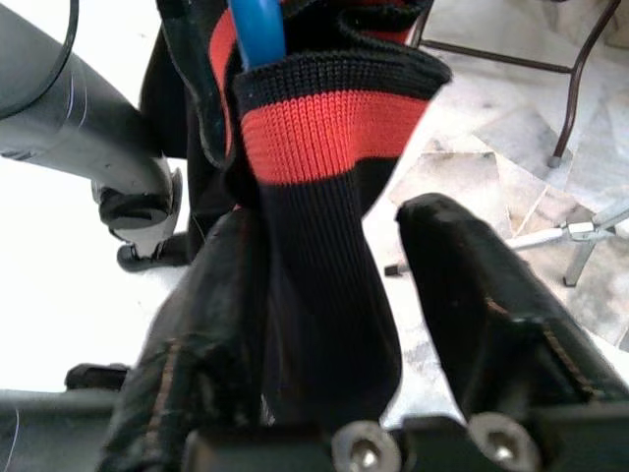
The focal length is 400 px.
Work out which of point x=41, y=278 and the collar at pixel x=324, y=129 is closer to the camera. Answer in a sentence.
The nearer to the camera, of point x=41, y=278 and the collar at pixel x=324, y=129, is the collar at pixel x=324, y=129.

